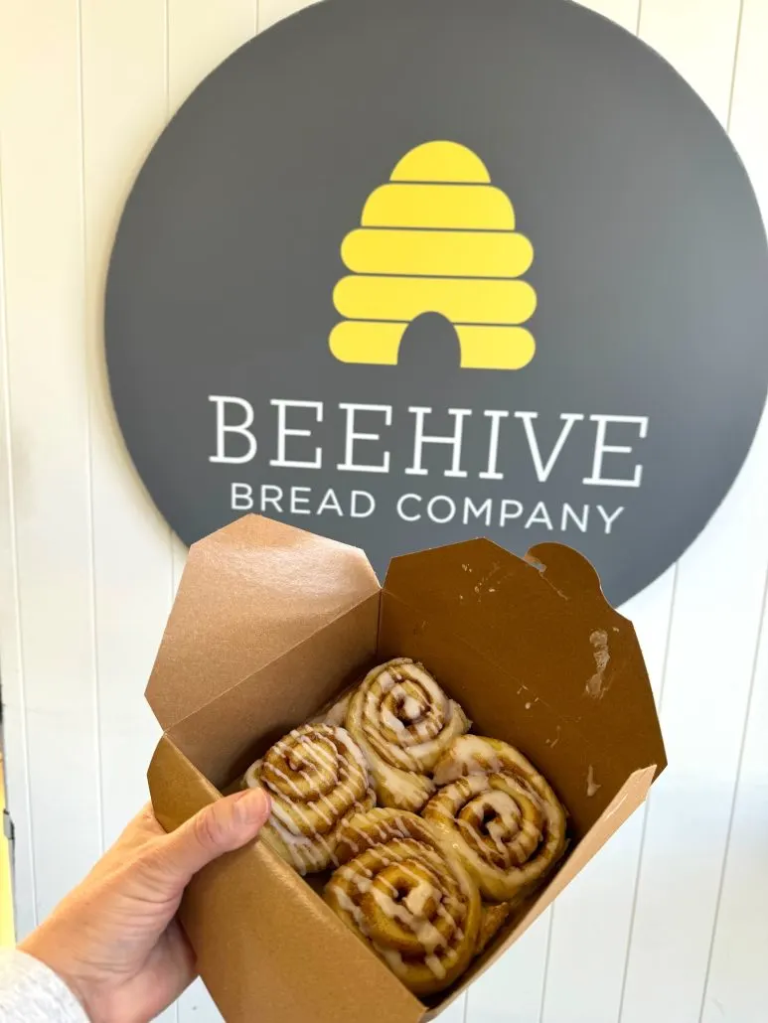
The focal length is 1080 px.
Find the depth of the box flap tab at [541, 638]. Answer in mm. About 503 mm.
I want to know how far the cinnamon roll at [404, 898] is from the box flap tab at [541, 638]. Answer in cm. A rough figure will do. About 13 cm.
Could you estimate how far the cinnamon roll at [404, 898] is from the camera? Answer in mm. About 472 mm.
